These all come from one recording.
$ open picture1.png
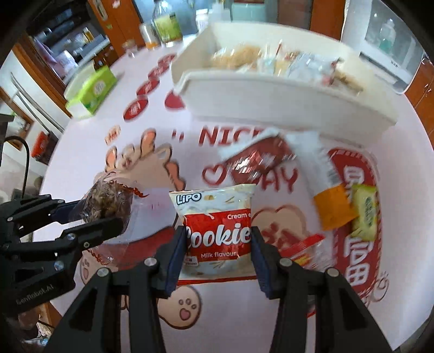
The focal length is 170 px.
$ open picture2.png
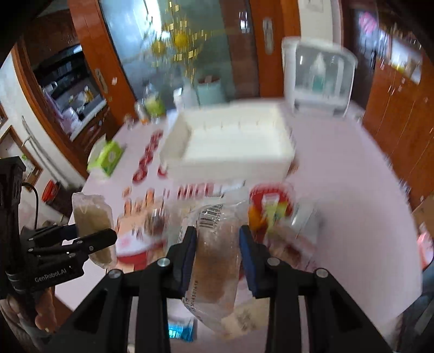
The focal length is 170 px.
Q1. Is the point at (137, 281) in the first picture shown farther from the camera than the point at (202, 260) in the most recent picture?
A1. Nope.

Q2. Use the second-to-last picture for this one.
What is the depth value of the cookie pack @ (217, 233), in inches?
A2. 4.2in.

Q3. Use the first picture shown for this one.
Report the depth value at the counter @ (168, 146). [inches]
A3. 8.7in.

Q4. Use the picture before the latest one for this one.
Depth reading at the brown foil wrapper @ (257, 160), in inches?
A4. 7.3in.

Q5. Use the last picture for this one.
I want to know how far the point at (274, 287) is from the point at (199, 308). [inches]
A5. 3.6in.

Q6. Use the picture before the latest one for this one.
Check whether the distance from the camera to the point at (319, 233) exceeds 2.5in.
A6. Yep.

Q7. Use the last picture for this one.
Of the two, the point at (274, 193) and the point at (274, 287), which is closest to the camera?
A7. The point at (274, 287).

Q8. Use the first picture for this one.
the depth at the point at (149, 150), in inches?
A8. 8.8in.

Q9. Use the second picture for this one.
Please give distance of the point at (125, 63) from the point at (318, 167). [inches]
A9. 33.4in.

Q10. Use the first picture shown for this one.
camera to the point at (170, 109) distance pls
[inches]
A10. 9.7in.

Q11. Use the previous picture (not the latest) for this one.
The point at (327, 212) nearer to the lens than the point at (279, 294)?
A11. Nope.

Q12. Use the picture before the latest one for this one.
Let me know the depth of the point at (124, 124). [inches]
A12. 10.0in.

